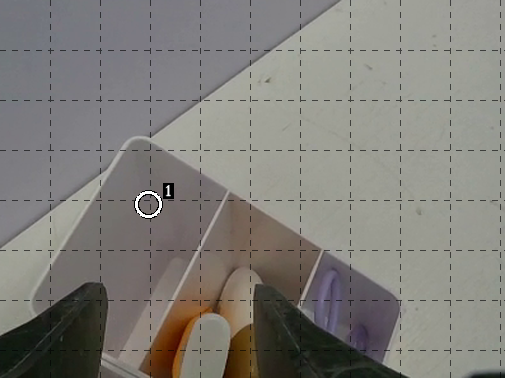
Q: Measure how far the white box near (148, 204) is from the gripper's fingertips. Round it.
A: 12 cm
